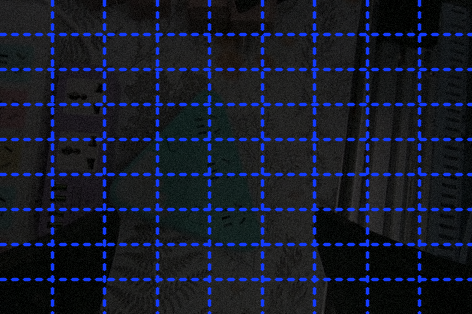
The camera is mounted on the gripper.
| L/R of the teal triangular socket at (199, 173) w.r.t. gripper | Left |
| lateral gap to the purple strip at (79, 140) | 117 mm to the left |
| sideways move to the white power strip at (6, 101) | 180 mm to the left |
